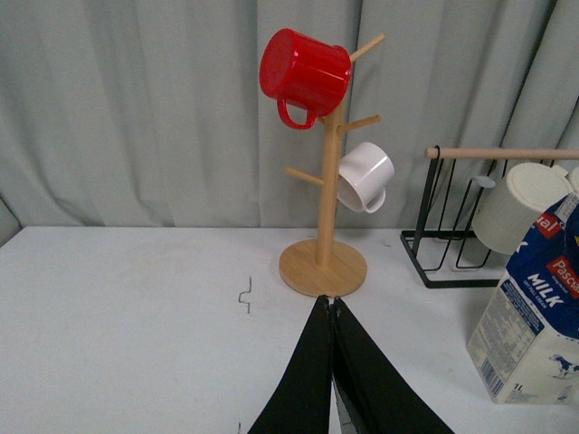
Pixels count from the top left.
- please estimate depth for pixel column 549, row 413
Measure in cm. Return JSON.
- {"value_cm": 35.0}
- what depth is pixel column 557, row 121 at
Measure in cm. Return JSON.
- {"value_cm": 52.3}
- Find the distance between pixel column 536, row 117 and the camera. Measure in cm. Return JSON.
- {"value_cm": 51.2}
- How far does pixel column 481, row 80 lie from the point of view of this shot? Measure in cm. Return JSON.
- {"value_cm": 47.5}
- Is pixel column 370, row 191 less than 24cm away from where the picture was taken? Return JSON.
- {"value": false}
- What's the spatial distance between pixel column 549, row 413 and pixel column 557, row 121? Measure in cm. Return JSON.
- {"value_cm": 40.1}
